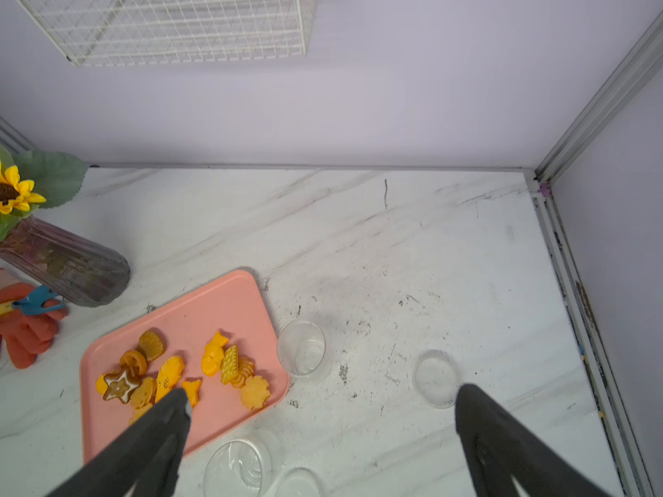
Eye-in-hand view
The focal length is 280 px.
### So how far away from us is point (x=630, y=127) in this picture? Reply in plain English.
Looks like 431 mm.

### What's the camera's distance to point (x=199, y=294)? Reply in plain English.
The depth is 495 mm.

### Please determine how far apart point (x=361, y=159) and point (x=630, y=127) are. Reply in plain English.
It's about 421 mm.

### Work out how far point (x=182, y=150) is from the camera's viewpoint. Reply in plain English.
It's about 624 mm away.

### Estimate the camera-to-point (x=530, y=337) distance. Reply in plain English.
Looks like 451 mm.

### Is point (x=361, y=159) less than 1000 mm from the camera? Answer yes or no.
yes

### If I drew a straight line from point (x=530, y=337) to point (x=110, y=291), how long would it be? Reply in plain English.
roughly 710 mm

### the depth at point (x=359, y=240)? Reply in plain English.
About 535 mm.

